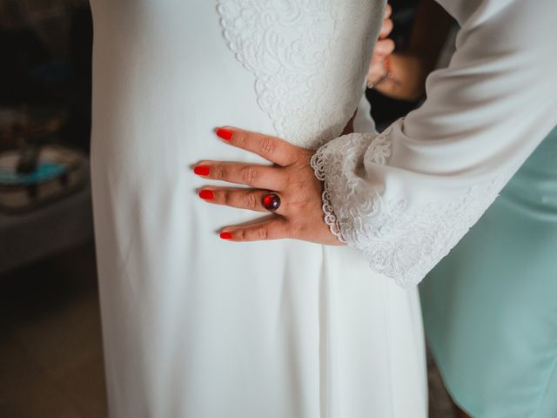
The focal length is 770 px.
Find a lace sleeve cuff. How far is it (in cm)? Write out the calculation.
Position in the image: (394, 206)
Edge pixels: (311, 163), (460, 238)
Apparent size = √((460 - 311)² + (238 - 163)²) = 167 px
True size ≈ 17.5 cm
Distance = focal length · true size / apparent size = 770 · 17.5 / 167 = 80.7 cm
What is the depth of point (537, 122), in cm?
74.3
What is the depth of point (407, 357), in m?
1.049
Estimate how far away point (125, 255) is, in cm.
92.6
